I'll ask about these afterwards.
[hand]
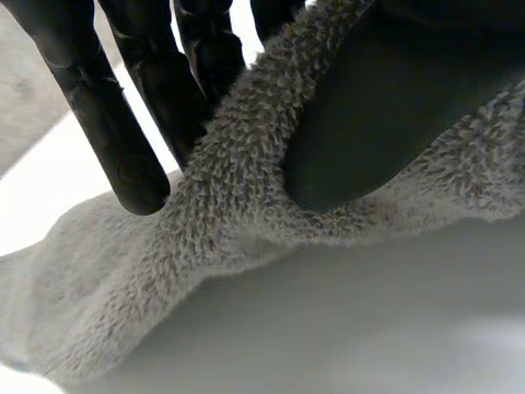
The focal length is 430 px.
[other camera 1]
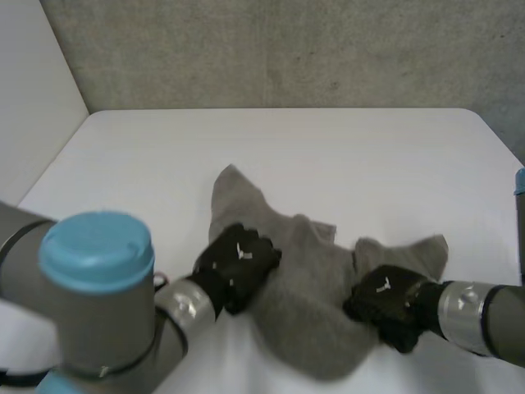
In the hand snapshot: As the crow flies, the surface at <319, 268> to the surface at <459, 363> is 124 mm.
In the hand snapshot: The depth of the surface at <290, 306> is 335 mm.
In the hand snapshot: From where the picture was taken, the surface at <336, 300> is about 326 mm away.
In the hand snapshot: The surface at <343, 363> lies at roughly 290 mm from the camera.
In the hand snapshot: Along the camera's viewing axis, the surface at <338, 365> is 291 mm out.
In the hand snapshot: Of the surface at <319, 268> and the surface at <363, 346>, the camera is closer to the surface at <363, 346>.
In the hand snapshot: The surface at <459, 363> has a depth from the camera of 266 mm.
